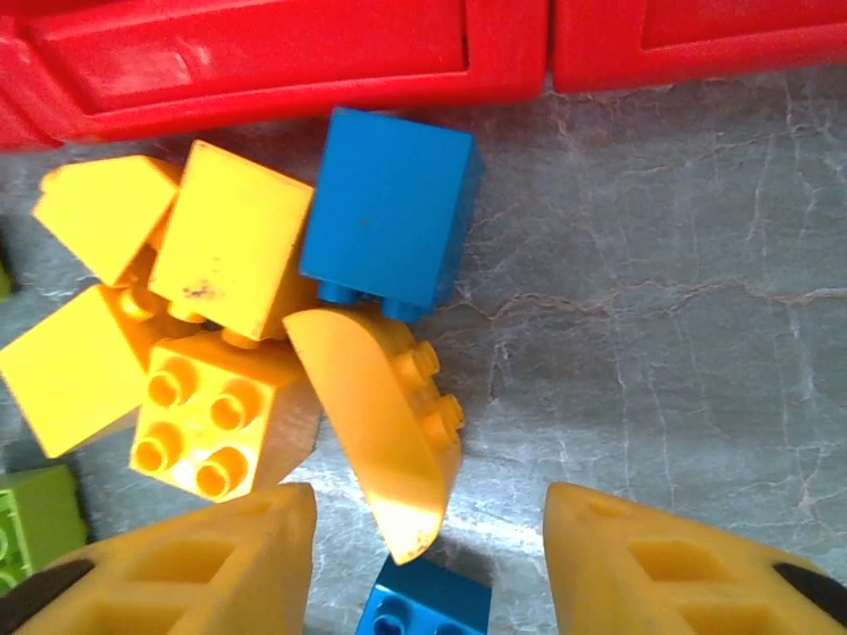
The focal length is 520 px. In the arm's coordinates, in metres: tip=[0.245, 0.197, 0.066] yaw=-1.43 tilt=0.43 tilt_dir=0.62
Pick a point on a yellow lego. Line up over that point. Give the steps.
Yellow lego: pixel (368, 371)
Going straight down, the gripper lands at: (455, 456)
Offset right in the picture ~ -0.018 m
Offset up in the picture ~ 0.020 m
Picture right, in the arm's axes = (cos(yaw), sin(yaw)) = (cos(-1.43), sin(-1.43)) = (0.140, -0.990)
Picture up, in the arm's axes = (-sin(yaw), cos(yaw)) = (0.990, 0.140)
Move = offset right * picture right + offset up * picture up = -0.018 * (0.140, -0.990) + 0.020 * (0.990, 0.140) = (0.017, 0.021) m
Target = tip + move = (0.245, 0.197) + (0.017, 0.021) = (0.262, 0.218) m
Distance to move = sqrt(0.017**2 + 0.021**2) = 0.027 m
Lined up to begin with (within 0.02 m)? 0.027 >= 0.02, so no
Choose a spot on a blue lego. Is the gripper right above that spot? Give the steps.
Blue lego: pixel (399, 181)
Going straight down, the gripper lands at: (455, 456)
Offset right in the picture ~ -0.012 m
Offset up in the picture ~ 0.061 m
Picture right, in the arm's axes = (cos(yaw), sin(yaw)) = (cos(-1.43), sin(-1.43)) = (0.140, -0.990)
Picture up, in the arm's axes = (-sin(yaw), cos(yaw)) = (0.990, 0.140)
Move = offset right * picture right + offset up * picture up = -0.012 * (0.140, -0.990) + 0.061 * (0.990, 0.140) = (0.059, 0.020) m
Target = tip + move = (0.245, 0.197) + (0.059, 0.020) = (0.304, 0.217) m
Distance to move = sqrt(0.059**2 + 0.020**2) = 0.062 m
Lined up (within 0.02 m)? 0.062 >= 0.02, so no
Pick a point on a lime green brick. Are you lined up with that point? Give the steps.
Lime green brick: pixel (43, 528)
Going straight down, the gripper lands at: (455, 456)
Offset right in the picture ~ -0.127 m
Offset up in the picture ~ -0.034 m
Picture right, in the arm's axes = (cos(yaw), sin(yaw)) = (cos(-1.43), sin(-1.43)) = (0.140, -0.990)
Picture up, in the arm's axes = (-sin(yaw), cos(yaw)) = (0.990, 0.140)
Move = offset right * picture right + offset up * picture up = -0.127 * (0.140, -0.990) + (-0.034) * (0.990, 0.140) = (-0.051, 0.121) m
Target = tip + move = (0.245, 0.197) + (-0.051, 0.121) = (0.194, 0.318) m
Distance to move = sqrt((-0.051)**2 + 0.121**2) = 0.131 m
Lined up (within 0.02 m)? 0.131 >= 0.02, so no
